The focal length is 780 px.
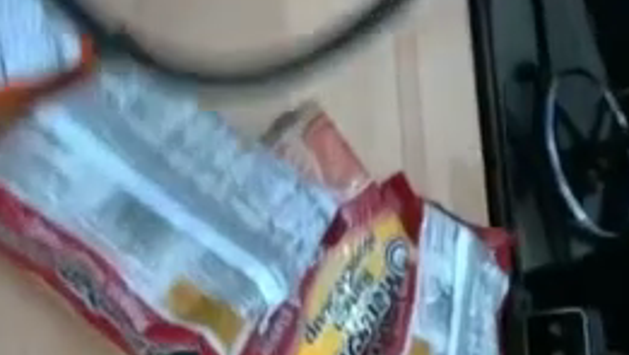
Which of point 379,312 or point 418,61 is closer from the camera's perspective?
point 379,312

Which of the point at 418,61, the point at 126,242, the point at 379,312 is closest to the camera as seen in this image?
the point at 126,242

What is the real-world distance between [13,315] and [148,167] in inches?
3.07

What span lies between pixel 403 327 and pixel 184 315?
15.5 cm

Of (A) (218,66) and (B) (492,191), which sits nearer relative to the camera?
(A) (218,66)

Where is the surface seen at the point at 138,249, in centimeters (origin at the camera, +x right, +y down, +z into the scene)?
(-6.7, 2.8, 29.6)

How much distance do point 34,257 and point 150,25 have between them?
0.476 feet

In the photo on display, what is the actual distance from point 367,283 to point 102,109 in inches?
6.21

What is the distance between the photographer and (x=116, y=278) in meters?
0.289

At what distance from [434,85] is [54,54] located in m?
0.302

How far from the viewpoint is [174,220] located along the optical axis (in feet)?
1.012

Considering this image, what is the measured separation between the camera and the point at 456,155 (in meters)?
0.542

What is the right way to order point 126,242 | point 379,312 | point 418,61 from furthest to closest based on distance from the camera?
point 418,61, point 379,312, point 126,242

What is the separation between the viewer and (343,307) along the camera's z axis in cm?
37.9

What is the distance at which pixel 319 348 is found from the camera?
36.4cm

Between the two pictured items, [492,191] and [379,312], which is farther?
[492,191]

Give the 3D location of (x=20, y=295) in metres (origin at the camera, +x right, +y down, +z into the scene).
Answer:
(-0.116, 0.047, 0.306)

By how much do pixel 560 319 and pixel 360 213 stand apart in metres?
0.187

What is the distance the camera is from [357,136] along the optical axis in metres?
0.473

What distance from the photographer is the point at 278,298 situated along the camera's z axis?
32.3cm

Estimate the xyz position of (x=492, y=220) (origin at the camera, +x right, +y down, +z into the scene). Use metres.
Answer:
(0.127, 0.032, 0.555)

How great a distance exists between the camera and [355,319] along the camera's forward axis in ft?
1.261

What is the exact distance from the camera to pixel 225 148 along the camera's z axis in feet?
1.121
